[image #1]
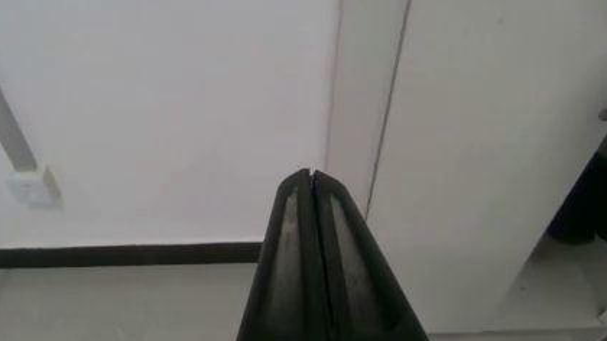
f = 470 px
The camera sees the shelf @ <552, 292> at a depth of 33.5 inches.
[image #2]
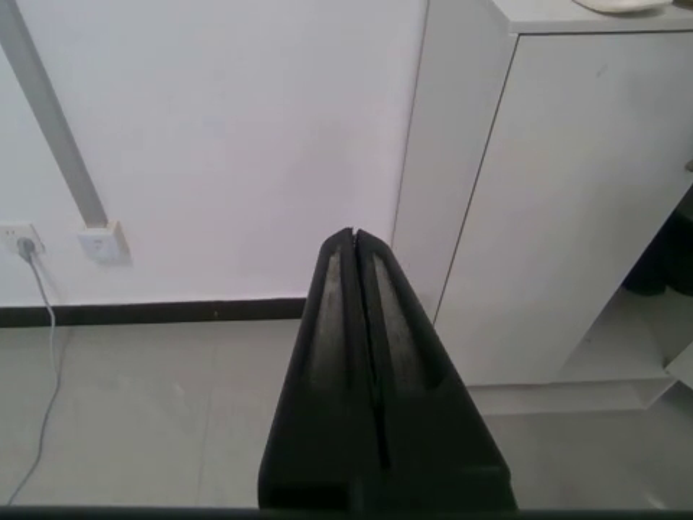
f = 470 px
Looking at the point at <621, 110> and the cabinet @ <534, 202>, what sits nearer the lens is the point at <621, 110>.
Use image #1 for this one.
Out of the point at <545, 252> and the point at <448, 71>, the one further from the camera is the point at <545, 252>.
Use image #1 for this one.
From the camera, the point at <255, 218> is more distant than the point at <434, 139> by 17.3 inches.
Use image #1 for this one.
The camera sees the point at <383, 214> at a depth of 21.5 inches.
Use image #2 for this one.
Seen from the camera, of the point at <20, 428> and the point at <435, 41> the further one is the point at <20, 428>.
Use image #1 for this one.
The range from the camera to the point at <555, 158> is 20.3 inches.
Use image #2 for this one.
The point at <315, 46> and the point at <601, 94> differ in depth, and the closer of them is the point at <601, 94>.
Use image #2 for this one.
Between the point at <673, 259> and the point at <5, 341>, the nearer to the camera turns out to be the point at <673, 259>.
